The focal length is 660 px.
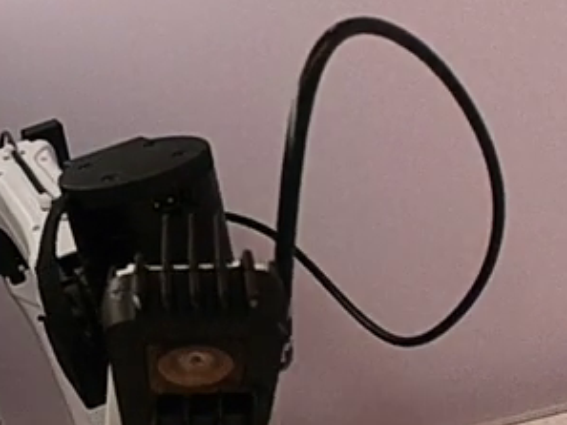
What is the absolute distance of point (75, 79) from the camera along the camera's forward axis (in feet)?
2.208

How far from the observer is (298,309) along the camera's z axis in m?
0.744

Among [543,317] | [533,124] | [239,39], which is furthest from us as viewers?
[543,317]

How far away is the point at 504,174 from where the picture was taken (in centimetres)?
72.4

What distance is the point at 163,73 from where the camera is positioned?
0.675 m

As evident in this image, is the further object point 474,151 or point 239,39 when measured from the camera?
point 474,151

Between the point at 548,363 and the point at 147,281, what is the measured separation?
77.5 cm

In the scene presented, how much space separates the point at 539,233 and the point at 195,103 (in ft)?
1.381

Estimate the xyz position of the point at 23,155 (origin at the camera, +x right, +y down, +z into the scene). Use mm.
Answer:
(-179, -43, 433)

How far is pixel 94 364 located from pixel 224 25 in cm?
46.4

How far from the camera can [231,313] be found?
0.420ft

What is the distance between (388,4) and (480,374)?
445 mm

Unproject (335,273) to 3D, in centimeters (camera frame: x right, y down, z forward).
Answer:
(5.8, 6.7, 73.8)

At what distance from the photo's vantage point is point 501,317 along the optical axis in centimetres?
76.5

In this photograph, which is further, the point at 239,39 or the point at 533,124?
the point at 533,124

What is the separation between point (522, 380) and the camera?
0.787m

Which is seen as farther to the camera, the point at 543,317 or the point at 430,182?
the point at 543,317

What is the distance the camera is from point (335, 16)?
668 millimetres

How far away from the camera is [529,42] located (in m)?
0.688

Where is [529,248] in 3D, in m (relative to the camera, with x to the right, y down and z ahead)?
(0.294, 0.037, 0.749)

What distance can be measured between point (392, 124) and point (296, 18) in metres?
0.150

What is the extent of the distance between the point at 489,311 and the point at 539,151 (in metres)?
0.195

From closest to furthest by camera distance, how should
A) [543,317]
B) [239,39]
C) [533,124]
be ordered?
[239,39] < [533,124] < [543,317]
